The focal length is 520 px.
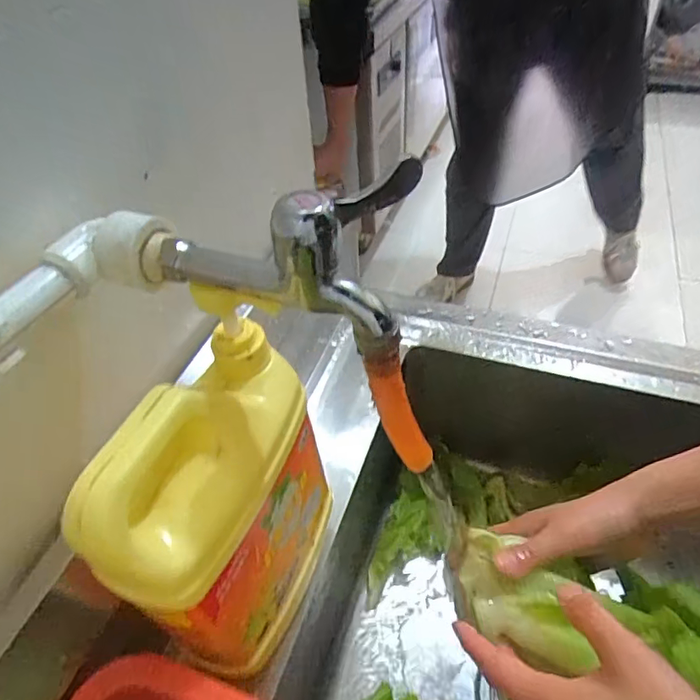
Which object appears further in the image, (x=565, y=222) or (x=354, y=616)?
(x=565, y=222)

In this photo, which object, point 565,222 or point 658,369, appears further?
point 565,222

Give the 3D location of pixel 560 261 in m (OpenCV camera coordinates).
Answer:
(0.754, -0.317, 1.845)

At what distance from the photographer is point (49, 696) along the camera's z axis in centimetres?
44.3

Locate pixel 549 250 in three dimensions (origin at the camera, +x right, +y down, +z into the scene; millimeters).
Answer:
(702, -350, 1813)

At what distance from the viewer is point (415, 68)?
1754 millimetres

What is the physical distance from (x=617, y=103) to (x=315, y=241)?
1.351m

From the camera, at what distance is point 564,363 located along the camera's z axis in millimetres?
545

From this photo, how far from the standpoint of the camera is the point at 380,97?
152.9 centimetres

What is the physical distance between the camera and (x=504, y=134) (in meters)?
1.391

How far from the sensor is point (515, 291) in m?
1.877

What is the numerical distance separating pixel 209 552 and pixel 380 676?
0.385 metres

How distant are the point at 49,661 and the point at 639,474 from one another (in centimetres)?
51.2

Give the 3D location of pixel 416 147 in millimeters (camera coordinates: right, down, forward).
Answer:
(258, -788, 2001)

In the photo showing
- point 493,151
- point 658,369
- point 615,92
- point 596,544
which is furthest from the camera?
point 493,151

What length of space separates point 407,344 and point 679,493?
0.287 metres

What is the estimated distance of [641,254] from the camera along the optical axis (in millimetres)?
1724

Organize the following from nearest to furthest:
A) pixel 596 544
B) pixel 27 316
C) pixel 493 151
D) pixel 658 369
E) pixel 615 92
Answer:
pixel 27 316
pixel 596 544
pixel 658 369
pixel 615 92
pixel 493 151

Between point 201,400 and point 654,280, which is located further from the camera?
point 654,280

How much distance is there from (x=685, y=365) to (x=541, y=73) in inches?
34.41

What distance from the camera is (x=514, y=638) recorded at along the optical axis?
341mm

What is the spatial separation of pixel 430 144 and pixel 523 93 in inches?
39.22

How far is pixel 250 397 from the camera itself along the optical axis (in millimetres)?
293
